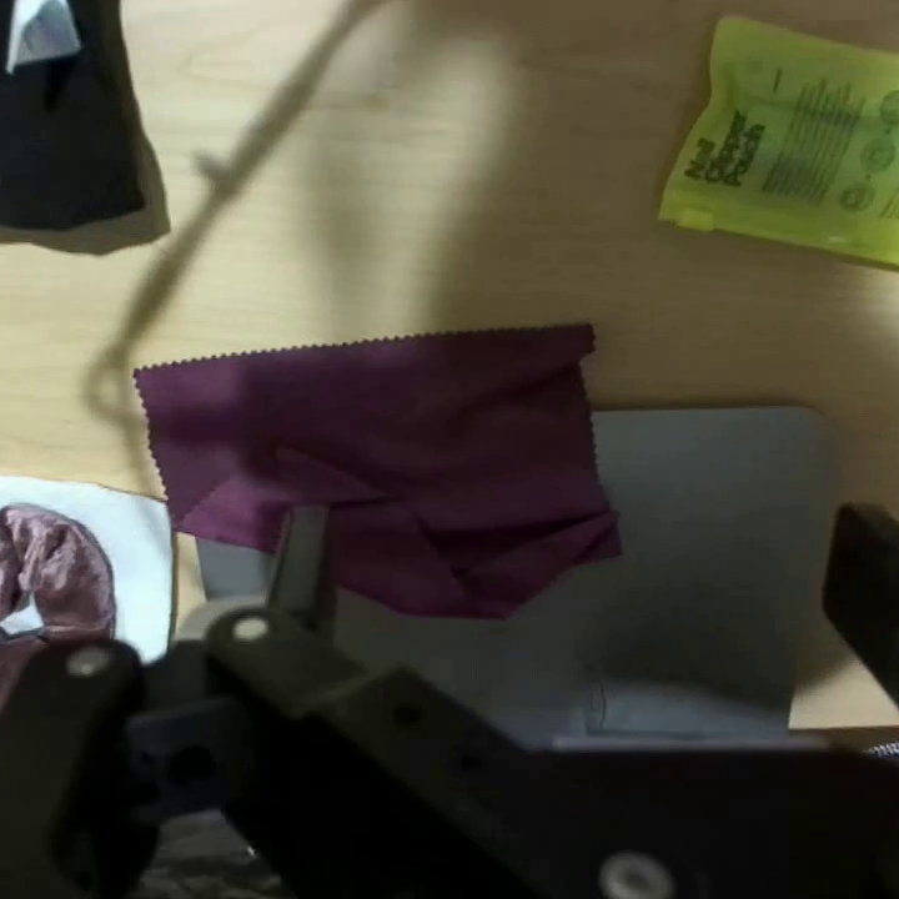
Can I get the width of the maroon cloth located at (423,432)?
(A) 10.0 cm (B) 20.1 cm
(A)
